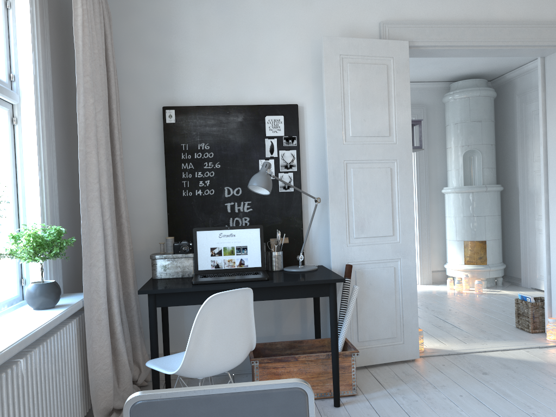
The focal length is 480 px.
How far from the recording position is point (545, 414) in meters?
2.61

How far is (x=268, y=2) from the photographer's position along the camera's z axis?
345cm

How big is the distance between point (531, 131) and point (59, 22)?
5422mm

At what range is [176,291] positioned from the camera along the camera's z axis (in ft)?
8.69

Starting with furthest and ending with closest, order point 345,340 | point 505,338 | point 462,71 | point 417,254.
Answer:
point 417,254 → point 462,71 → point 505,338 → point 345,340

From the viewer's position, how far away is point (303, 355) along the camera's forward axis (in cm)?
290

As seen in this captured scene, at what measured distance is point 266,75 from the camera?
3460mm

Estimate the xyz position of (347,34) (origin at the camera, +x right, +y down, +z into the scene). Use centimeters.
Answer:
(51, -134, 352)

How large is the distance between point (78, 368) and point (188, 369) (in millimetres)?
732

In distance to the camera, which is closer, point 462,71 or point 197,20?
point 197,20

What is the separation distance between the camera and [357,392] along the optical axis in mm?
3023

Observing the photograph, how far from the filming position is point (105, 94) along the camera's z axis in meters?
2.88

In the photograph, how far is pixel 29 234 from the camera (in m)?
2.18

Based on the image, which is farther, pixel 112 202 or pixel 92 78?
pixel 112 202

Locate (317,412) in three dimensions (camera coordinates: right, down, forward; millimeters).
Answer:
(225, 1117, 2756)

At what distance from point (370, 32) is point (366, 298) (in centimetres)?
194

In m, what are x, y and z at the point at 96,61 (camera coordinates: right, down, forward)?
(-1.01, -0.87, 2.67)

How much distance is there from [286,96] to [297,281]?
1.45 m

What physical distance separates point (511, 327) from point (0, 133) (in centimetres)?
427

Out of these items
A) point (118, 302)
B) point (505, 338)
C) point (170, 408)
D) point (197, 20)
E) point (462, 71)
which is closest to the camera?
point (170, 408)

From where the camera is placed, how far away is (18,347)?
169 centimetres

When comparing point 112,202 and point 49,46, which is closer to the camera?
point 49,46

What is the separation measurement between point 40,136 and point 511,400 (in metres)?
2.99
